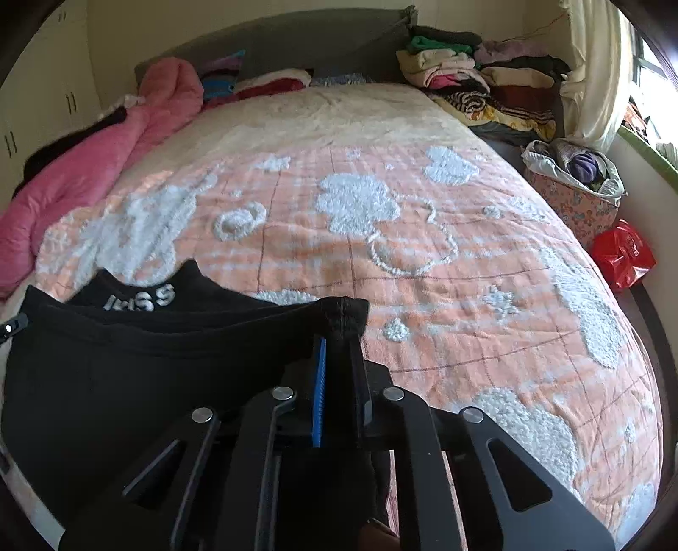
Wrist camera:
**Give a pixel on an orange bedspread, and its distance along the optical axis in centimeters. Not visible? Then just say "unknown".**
(x=339, y=254), 22 cm

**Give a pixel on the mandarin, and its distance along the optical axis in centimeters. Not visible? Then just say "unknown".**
unknown

